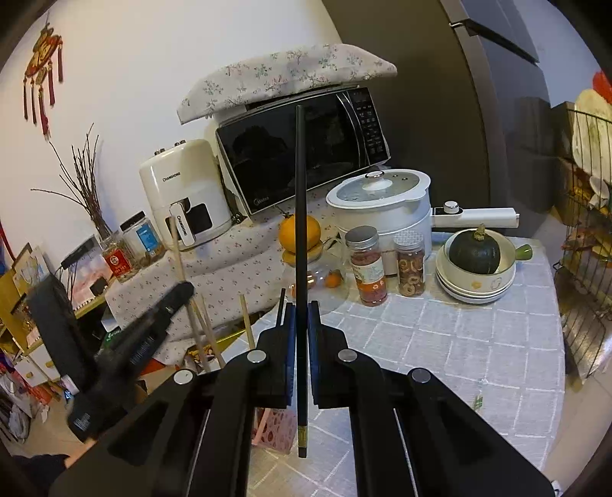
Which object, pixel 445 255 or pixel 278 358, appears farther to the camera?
pixel 445 255

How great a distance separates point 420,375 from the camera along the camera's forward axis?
6.6 cm

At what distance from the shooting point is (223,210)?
0.658 metres

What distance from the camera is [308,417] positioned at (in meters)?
0.285

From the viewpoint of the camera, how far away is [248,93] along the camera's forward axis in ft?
1.465

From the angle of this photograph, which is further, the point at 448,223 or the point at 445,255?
the point at 448,223

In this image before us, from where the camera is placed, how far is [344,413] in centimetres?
27.5

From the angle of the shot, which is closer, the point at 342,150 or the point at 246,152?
the point at 246,152

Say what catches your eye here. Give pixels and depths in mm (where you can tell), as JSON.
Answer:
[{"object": "pink basket", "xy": [274, 432], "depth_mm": 221}, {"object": "white cooker", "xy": [381, 203], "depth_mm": 396}, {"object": "wire rack", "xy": [585, 268]}, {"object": "squash", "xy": [474, 264], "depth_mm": 309}, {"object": "single black chopstick", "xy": [301, 191], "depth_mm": 117}, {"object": "tiled tablecloth", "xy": [440, 344], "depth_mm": 309}]

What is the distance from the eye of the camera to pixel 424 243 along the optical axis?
0.375 metres

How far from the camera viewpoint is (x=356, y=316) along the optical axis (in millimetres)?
434

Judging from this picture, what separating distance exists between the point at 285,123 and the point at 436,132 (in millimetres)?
472

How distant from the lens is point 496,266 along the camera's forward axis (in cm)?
29.4

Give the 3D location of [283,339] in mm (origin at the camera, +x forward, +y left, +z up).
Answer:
(91, 7, -35)

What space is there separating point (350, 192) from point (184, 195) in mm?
432

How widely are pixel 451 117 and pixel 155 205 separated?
0.902 meters

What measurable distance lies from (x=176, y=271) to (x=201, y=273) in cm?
7.5

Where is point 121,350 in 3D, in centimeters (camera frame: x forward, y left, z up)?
(10.8, 11.5, -6.2)
